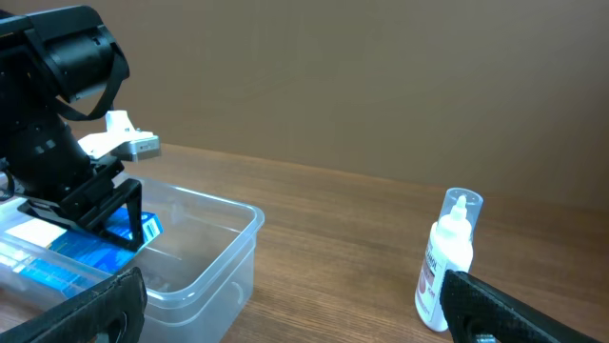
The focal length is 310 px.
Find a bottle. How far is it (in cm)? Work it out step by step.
Pixel: (449, 252)
Opposite edges: (425, 253), (470, 265)
Apparent span = sqrt((470 - 425)**2 + (265 - 253)**2) = 47 px
Physical span ~ 4.0 cm
Distance = focal length * physical span / apparent span = 310 * 4.0 / 47 = 26.4 cm
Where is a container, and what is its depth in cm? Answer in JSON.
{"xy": [195, 262], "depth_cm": 37.4}
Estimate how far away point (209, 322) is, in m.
0.251
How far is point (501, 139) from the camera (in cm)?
53.6
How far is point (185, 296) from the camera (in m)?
0.206
